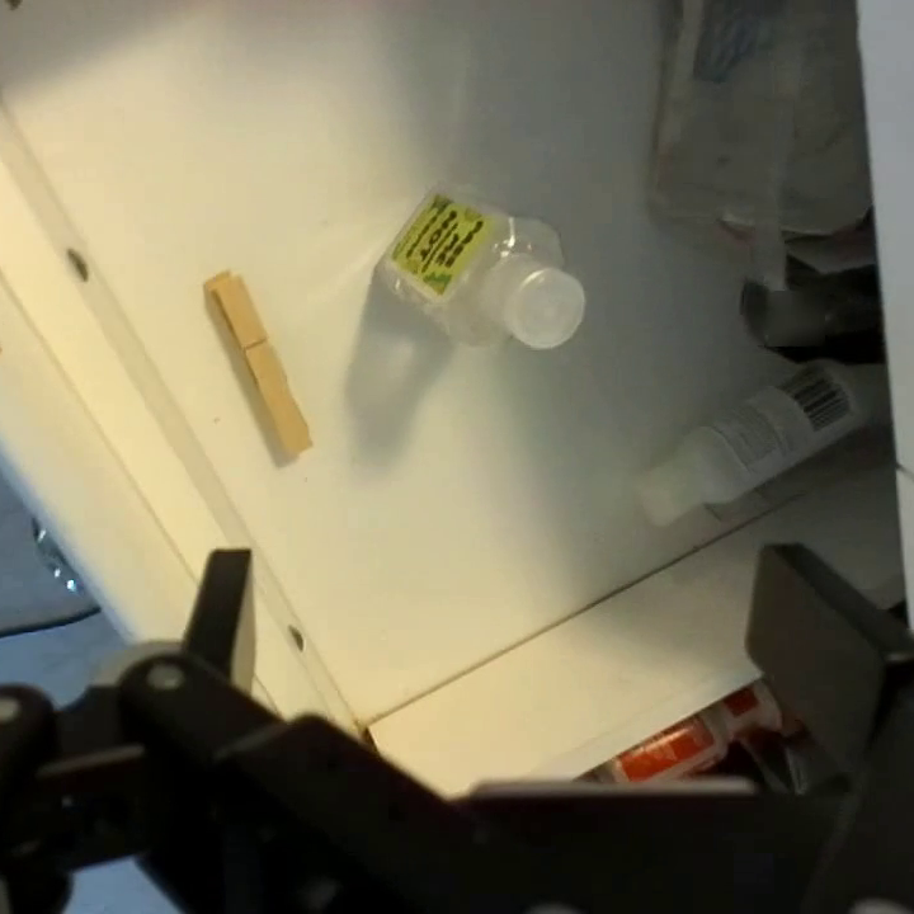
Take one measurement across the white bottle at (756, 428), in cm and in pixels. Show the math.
Real size ≈ 3.5 cm
Endpoints: (741, 402), (782, 473)
Apparent size = √((782 − 741)² + (473 − 402)²) = 82 px
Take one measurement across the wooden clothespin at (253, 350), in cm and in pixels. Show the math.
Real size ≈ 7.7 cm
Endpoints: (219, 274), (300, 454)
Apparent size = √((300 − 219)² + (454 − 274)²) = 197 px
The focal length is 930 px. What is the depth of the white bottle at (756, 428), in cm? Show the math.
Depth = focal length × real size / apparent size = 930 × 3.5 / 82 = 39.7 cm
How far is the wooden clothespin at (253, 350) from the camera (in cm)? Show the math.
Depth = focal length × real size / apparent size = 930 × 7.7 / 197 = 36.4 cm
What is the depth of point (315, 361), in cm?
35.5
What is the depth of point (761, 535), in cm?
44.2
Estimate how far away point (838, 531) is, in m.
0.43
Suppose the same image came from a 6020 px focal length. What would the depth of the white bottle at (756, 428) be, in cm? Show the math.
Depth = focal length × real size / apparent size = 6020 × 3.5 / 82 = 257.0 cm
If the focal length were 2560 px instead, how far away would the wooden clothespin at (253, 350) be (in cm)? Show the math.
Depth = focal length × real size / apparent size = 2560 × 7.7 / 197 = 100.1 cm
